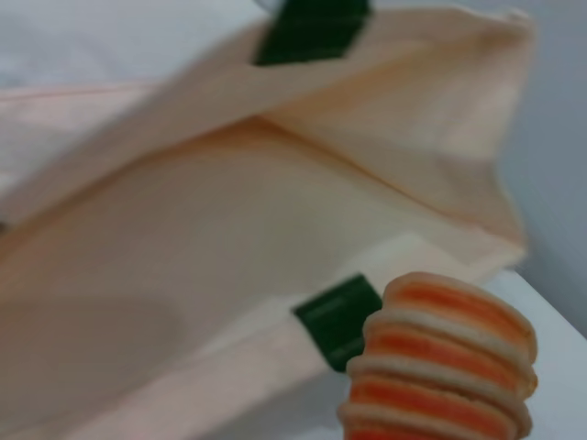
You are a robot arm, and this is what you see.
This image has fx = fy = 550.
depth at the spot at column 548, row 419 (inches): 12.5
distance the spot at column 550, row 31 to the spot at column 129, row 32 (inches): 12.6
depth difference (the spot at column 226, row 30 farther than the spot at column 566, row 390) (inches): 6.4
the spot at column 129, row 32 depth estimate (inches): 18.2
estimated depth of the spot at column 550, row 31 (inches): 13.8
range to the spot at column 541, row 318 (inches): 14.4
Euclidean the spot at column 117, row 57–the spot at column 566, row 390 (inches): 15.4
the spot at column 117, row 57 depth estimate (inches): 17.2
